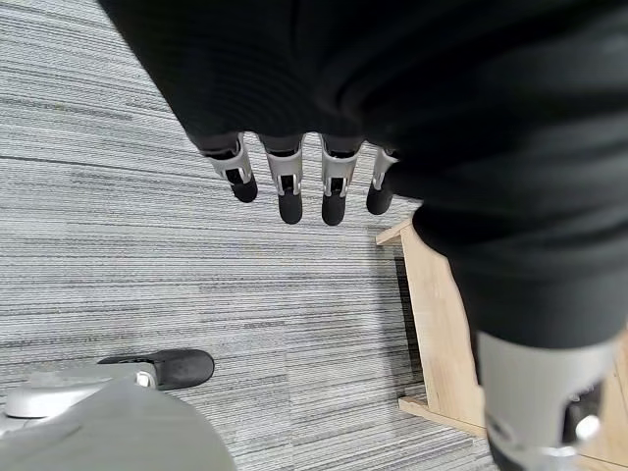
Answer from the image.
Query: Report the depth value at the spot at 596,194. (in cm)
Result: Its depth is about 5 centimeters.
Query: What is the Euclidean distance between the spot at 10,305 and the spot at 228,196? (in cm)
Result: Roughly 38 centimeters in a straight line.
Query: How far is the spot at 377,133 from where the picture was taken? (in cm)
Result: About 6 centimeters.
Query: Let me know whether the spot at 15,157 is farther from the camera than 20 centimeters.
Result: yes
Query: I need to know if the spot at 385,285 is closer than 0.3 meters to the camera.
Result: no
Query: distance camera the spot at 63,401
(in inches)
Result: Looks like 11 inches.
